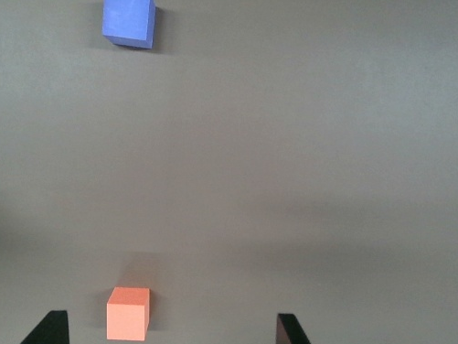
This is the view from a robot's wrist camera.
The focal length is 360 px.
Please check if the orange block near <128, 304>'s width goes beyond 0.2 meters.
No.

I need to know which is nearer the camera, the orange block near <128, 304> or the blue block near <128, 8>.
blue block

